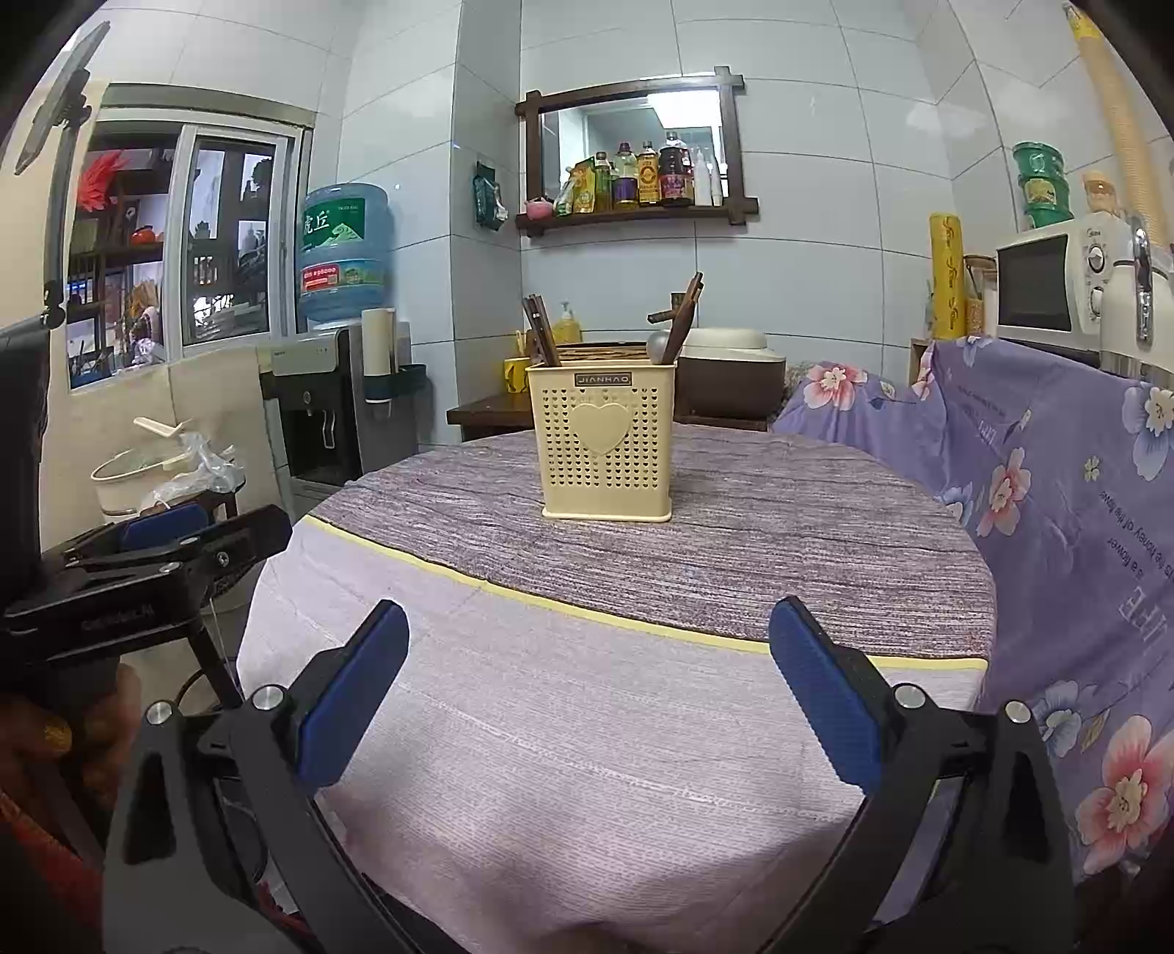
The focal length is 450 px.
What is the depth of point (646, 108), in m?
1.121
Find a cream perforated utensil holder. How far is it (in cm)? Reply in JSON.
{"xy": [601, 415], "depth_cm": 42.1}
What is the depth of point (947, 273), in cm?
81.7
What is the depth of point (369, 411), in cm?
106.7
